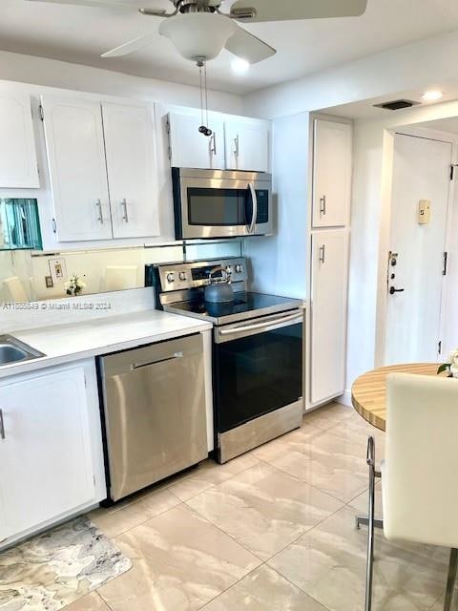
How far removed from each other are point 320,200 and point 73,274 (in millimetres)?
1694

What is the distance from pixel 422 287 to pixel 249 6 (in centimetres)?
277

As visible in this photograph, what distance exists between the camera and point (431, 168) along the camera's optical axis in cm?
342

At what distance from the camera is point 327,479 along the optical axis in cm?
254

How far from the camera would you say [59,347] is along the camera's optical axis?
2.11m

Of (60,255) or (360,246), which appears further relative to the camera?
(360,246)

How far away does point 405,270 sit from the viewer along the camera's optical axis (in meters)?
3.42

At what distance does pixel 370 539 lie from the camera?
165 cm

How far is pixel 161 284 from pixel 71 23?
4.89ft

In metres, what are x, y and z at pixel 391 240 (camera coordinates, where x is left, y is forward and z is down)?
(-1.20, 3.25, -0.48)

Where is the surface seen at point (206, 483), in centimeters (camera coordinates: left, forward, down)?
(13, 253, 102)

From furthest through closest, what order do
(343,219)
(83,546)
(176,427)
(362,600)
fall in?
(343,219) → (176,427) → (83,546) → (362,600)

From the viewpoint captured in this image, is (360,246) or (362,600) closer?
(362,600)

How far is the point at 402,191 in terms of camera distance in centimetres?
324

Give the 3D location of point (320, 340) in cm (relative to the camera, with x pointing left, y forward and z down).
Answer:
(-66, 321, 25)

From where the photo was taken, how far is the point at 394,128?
2.99 meters

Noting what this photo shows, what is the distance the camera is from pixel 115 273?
9.16ft

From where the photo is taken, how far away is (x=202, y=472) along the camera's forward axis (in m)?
2.64

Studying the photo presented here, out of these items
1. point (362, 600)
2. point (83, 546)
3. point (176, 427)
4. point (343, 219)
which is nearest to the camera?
point (362, 600)

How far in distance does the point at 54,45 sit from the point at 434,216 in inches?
116

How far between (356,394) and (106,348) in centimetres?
117

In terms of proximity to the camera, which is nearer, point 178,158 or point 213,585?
point 213,585

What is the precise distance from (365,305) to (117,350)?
6.28 ft
